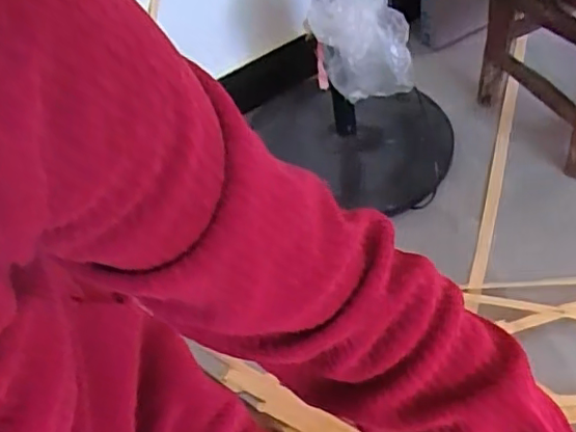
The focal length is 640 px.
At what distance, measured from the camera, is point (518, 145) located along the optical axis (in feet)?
3.759

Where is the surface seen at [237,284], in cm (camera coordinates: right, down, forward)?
(-2.1, 3.0, 28.1)

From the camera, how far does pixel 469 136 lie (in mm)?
1162

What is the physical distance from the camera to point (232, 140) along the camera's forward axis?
262mm

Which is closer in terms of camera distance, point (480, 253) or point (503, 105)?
point (480, 253)

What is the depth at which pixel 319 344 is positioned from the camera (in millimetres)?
308

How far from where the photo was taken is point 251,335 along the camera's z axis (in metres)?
0.312

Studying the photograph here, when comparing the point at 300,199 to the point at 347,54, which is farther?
the point at 347,54

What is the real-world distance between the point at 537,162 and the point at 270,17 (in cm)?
53.9

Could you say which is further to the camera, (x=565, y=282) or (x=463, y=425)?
(x=565, y=282)

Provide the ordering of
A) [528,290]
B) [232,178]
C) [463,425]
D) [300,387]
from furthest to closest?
[528,290]
[300,387]
[463,425]
[232,178]

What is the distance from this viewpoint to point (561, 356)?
821mm

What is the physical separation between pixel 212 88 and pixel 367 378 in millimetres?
164

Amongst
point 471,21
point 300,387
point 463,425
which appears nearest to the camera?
point 463,425

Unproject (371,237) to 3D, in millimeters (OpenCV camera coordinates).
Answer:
(44, 11, 332)

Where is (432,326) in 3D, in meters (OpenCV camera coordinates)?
(0.073, 0.056, 0.314)

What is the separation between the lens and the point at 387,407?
316mm

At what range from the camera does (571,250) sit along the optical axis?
110.1 centimetres

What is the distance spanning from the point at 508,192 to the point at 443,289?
84.9 centimetres

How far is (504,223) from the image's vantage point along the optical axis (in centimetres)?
112.5

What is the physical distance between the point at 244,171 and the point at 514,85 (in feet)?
3.331

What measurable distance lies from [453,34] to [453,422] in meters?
1.323

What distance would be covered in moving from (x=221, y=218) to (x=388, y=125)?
3.104ft
